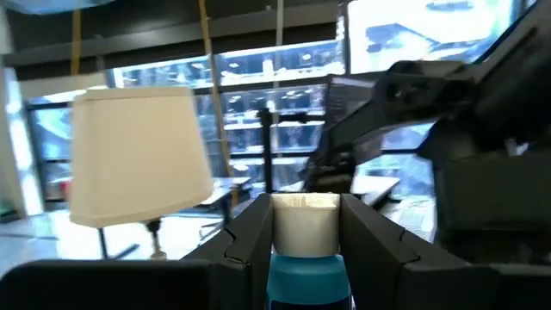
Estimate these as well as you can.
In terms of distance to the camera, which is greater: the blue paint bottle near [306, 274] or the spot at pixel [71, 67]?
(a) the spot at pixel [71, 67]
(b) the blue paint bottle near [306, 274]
a

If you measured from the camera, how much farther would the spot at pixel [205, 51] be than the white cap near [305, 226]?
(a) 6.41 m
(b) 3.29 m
b

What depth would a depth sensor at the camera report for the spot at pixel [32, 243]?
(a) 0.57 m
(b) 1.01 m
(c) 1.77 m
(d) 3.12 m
d

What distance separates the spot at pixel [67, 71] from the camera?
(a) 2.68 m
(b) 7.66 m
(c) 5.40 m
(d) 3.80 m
d

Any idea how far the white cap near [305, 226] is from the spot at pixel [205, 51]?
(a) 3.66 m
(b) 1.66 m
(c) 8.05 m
a

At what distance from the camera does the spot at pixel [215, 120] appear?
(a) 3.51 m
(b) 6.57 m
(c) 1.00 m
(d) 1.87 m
a

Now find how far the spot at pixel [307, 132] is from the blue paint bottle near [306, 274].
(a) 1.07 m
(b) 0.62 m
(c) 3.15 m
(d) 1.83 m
c

